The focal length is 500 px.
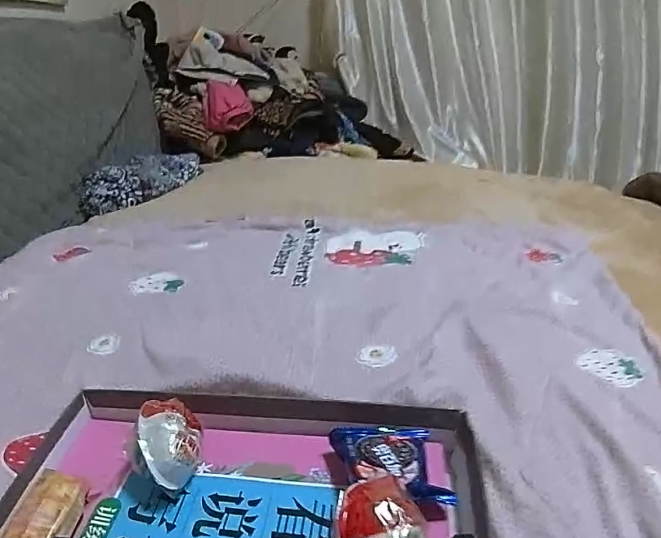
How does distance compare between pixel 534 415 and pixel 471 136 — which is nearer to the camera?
pixel 534 415

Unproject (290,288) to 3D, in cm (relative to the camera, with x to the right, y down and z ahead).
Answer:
(-4.6, 2.3, 58.0)

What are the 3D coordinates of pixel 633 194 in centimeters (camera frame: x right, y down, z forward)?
(101.6, -31.9, 146.2)

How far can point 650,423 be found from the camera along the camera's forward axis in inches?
14.03

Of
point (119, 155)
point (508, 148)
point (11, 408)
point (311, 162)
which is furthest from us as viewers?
point (508, 148)

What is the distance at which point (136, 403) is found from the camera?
14.28 inches

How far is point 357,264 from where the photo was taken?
653mm

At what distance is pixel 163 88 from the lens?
1.70m

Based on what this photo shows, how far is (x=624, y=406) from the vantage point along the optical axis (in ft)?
1.25

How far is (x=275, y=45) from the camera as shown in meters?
2.41

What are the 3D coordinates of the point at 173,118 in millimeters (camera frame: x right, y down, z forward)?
(-520, -552, 1637)

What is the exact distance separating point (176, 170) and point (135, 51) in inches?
23.49

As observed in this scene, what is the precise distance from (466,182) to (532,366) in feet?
2.88

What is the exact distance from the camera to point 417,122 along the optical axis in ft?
7.56

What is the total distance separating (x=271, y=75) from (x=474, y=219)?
4.042 ft

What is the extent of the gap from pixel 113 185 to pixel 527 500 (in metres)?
1.13

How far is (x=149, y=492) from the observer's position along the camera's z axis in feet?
0.98

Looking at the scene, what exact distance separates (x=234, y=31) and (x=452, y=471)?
2.55 meters

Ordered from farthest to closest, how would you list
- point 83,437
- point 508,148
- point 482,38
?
point 508,148 → point 482,38 → point 83,437

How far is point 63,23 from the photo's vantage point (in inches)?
50.08

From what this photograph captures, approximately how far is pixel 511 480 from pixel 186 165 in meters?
1.26

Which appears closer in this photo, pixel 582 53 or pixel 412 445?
pixel 412 445
